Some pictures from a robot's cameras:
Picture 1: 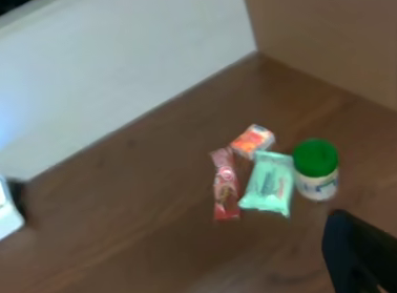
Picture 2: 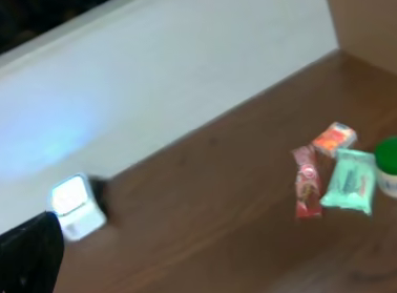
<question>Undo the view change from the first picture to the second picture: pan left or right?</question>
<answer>right</answer>
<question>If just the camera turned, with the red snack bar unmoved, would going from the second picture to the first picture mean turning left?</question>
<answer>no</answer>
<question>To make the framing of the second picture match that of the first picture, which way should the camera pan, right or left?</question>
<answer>right</answer>
